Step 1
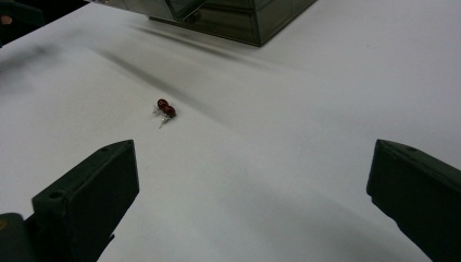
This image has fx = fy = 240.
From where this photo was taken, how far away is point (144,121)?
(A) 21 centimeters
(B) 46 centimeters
(A) 21 centimeters
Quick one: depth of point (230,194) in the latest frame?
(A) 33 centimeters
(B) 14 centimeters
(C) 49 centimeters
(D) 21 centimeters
(B) 14 centimeters
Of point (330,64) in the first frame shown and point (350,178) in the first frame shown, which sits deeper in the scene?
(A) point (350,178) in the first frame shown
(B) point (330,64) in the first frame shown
(B) point (330,64) in the first frame shown
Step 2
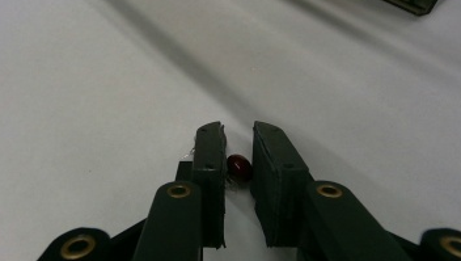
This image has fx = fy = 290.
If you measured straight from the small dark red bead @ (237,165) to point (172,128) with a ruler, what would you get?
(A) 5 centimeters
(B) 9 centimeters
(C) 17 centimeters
(A) 5 centimeters
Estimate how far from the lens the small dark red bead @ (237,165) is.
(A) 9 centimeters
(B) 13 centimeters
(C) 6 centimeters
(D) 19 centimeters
(A) 9 centimeters
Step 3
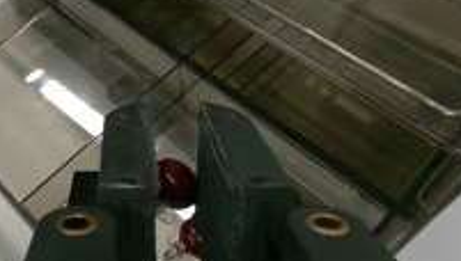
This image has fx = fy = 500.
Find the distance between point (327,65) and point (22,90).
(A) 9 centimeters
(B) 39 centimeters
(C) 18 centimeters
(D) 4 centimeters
(C) 18 centimeters
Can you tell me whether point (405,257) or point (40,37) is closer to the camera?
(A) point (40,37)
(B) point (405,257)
(B) point (405,257)
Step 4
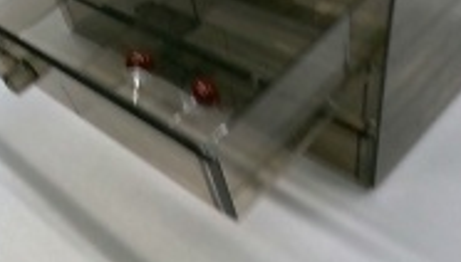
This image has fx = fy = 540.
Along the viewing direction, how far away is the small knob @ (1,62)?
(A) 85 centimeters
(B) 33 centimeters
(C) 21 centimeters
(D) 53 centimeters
(C) 21 centimeters
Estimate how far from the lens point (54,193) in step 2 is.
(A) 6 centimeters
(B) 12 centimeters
(B) 12 centimeters
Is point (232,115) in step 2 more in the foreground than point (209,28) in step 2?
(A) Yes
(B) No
(A) Yes
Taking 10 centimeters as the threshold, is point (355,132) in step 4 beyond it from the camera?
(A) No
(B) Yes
(B) Yes
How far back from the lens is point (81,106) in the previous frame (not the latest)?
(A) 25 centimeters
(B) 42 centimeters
(A) 25 centimeters
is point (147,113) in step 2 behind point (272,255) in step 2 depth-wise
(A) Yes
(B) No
(A) Yes
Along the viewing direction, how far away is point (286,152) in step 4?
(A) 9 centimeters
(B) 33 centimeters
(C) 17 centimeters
(C) 17 centimeters
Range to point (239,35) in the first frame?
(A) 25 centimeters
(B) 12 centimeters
(A) 25 centimeters
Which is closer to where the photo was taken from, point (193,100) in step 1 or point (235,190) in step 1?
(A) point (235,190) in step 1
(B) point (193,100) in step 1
(A) point (235,190) in step 1
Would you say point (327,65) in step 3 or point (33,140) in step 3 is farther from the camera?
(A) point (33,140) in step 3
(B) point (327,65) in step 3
(A) point (33,140) in step 3
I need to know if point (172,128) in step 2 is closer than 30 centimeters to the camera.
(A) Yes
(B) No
(A) Yes
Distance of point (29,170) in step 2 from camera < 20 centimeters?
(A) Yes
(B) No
(A) Yes
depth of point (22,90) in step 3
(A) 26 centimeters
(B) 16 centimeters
(A) 26 centimeters
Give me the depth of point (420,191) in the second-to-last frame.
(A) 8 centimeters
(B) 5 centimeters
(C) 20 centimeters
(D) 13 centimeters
(D) 13 centimeters
